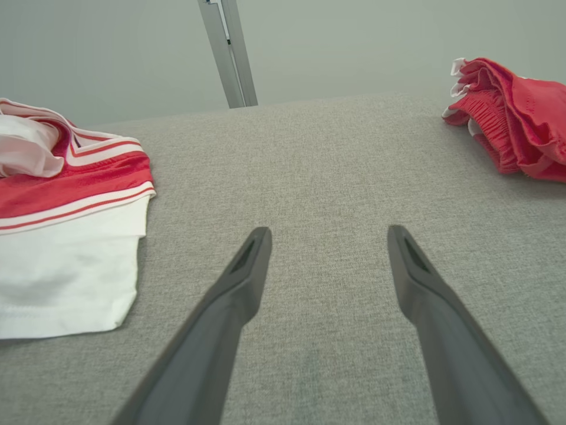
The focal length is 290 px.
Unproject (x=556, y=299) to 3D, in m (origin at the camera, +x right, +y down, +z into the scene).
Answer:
(0.154, 0.049, 0.143)

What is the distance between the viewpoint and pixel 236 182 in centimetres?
25.2

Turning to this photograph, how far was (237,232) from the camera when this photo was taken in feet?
0.691

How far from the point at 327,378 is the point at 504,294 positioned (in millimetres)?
109

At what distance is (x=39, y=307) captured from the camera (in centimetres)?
19.0

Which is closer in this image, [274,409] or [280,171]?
[274,409]

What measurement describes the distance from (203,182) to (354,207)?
0.132 metres

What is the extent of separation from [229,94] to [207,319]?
2.209ft

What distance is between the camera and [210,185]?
0.832ft

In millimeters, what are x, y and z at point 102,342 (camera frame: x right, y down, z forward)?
(-101, 73, 171)

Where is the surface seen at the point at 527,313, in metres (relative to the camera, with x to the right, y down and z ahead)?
(0.132, 0.055, 0.140)

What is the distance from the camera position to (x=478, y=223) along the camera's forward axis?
0.608ft

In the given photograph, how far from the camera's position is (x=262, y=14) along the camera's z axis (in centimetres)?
56.6

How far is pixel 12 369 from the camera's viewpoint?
0.545 ft

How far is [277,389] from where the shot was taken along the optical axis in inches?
5.49

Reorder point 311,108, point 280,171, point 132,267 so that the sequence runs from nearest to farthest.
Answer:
point 132,267
point 280,171
point 311,108

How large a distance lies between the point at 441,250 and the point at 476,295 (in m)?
0.033

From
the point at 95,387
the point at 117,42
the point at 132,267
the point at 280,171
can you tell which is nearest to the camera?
the point at 95,387

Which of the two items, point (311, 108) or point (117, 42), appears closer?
point (311, 108)

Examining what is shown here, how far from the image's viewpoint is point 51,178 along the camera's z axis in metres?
0.276

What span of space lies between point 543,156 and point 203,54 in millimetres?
626

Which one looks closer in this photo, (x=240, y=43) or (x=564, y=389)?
(x=564, y=389)

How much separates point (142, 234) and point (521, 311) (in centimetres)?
24.7
